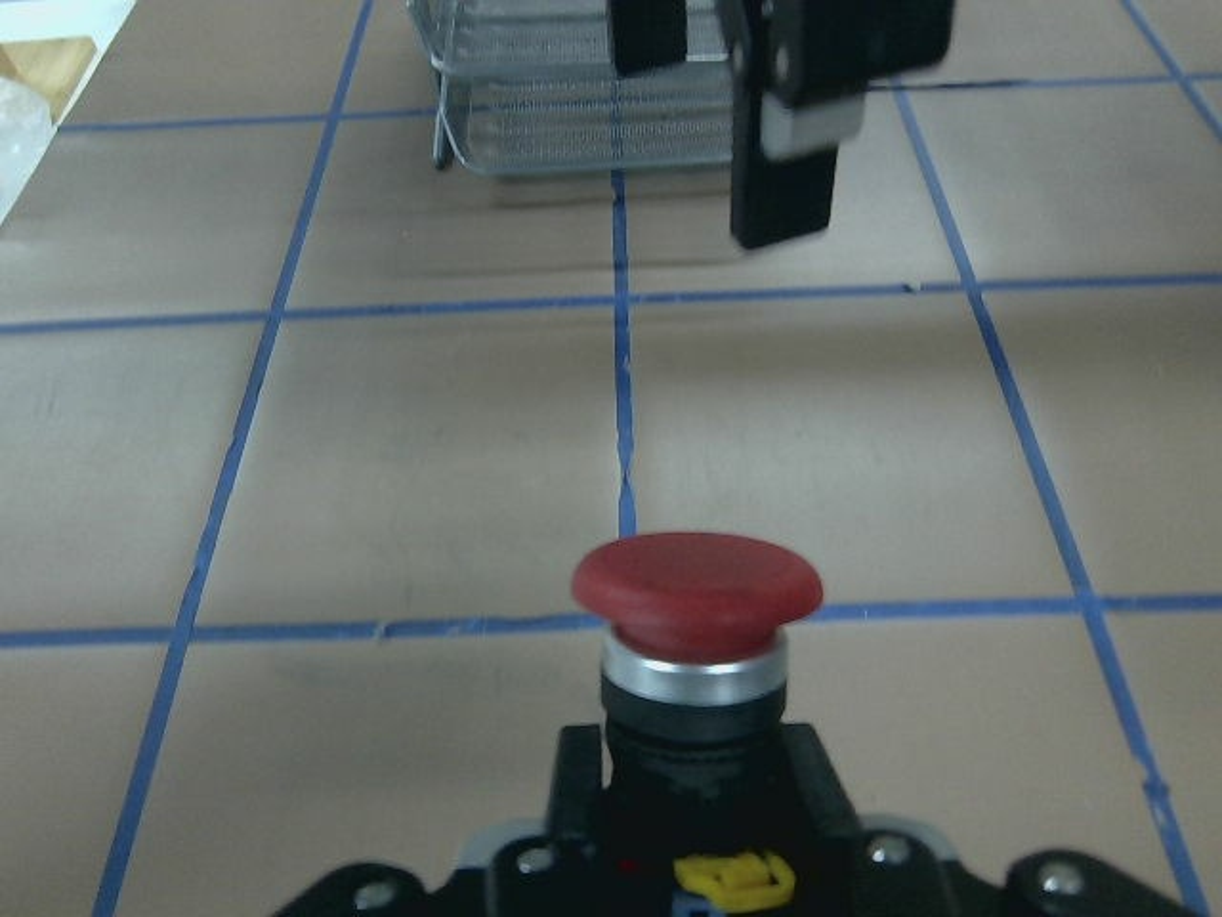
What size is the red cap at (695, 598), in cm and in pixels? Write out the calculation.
Physical size ~ 3.7 cm
Edges: (577, 598), (821, 598)
Size in the image = 821 - 577 = 244 px
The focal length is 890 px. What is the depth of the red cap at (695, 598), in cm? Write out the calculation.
Distance = focal length * physical size / size in the image = 890 * 3.7 / 244 = 13.5 cm
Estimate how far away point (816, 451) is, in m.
0.53
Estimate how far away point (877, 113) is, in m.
0.73
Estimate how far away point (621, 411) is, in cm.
55.2
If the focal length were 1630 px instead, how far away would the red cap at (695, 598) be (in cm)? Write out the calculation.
Distance = focal length * physical size / size in the image = 1630 * 3.7 / 244 = 24.7 cm
